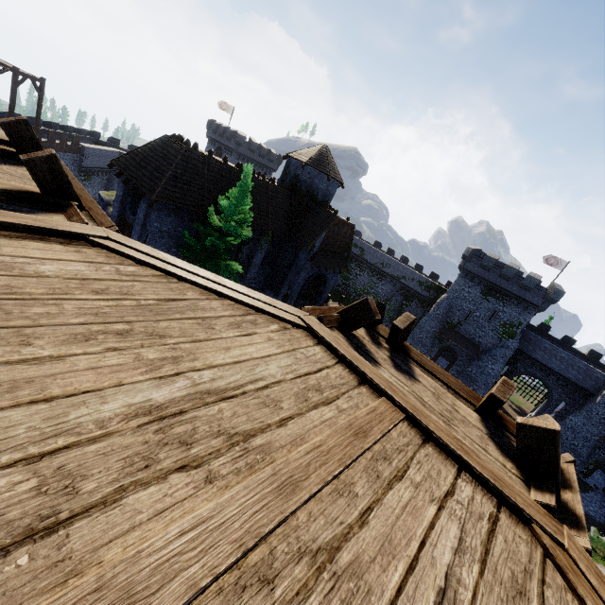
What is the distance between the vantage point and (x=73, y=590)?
91 cm

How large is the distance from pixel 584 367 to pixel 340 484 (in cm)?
4847

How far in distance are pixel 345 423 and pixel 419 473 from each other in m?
0.60

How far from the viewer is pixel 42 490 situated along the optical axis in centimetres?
111

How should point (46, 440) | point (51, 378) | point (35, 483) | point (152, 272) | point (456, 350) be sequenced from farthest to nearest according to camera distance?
point (456, 350) > point (152, 272) > point (51, 378) > point (46, 440) > point (35, 483)

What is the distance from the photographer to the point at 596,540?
20.7 metres

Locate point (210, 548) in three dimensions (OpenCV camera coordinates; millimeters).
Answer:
(-352, 941, 1156)

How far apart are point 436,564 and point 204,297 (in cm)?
260

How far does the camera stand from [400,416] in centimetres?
258

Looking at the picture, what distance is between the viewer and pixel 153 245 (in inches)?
764

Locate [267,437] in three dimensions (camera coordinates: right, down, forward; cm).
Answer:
(-20, 80, 179)

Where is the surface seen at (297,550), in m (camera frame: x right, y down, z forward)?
(-0.02, 1.08, 1.32)

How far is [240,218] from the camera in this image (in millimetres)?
19172

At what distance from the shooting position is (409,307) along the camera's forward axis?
49250 millimetres

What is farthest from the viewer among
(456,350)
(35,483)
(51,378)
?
(456,350)

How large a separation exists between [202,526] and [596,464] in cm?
4902

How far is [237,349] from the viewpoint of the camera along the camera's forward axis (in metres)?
2.44

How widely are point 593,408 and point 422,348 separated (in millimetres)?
18894

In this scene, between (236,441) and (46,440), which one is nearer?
(46,440)

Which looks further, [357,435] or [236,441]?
[357,435]

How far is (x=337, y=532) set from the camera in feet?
4.83

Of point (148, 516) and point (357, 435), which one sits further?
point (357, 435)

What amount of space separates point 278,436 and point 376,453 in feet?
2.44
